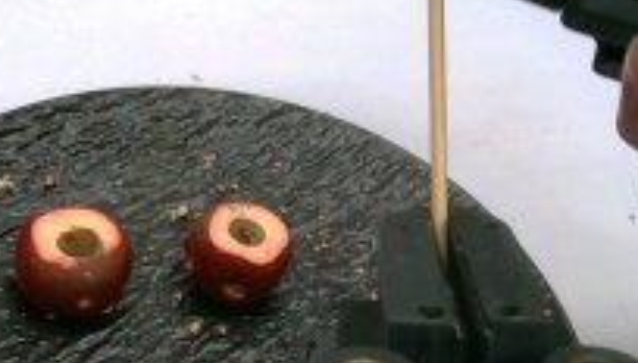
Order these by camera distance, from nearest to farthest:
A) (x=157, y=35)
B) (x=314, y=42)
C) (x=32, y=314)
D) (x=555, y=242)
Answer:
(x=32, y=314) < (x=555, y=242) < (x=157, y=35) < (x=314, y=42)

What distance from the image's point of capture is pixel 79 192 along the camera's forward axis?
0.21m

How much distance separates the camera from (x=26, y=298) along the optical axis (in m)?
0.18

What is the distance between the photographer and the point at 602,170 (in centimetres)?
33.3

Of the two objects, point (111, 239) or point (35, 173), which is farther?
point (35, 173)

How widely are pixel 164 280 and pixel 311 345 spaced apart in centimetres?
4.7

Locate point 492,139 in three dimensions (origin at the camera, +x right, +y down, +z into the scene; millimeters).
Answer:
(85, -20, 327)

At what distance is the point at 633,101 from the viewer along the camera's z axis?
0.15m

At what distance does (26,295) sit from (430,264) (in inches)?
5.05

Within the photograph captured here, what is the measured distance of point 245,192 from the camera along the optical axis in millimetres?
235

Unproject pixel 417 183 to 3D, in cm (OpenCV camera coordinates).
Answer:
(3.7, 0.1, 25.2)

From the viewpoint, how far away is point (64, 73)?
27.7 centimetres

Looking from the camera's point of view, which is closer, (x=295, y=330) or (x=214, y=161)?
(x=295, y=330)

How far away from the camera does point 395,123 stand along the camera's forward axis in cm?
31.4

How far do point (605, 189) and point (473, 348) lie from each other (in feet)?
0.90

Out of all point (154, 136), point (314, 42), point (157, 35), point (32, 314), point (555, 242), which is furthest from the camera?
point (314, 42)

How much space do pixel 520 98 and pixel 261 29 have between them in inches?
5.59

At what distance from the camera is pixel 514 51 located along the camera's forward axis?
0.41m

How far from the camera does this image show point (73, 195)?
0.696ft

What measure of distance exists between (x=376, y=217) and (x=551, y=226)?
0.09 meters

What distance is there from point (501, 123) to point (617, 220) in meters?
0.07

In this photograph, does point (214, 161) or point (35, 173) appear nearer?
point (35, 173)

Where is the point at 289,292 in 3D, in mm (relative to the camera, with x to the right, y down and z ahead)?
(-9, 35, 212)
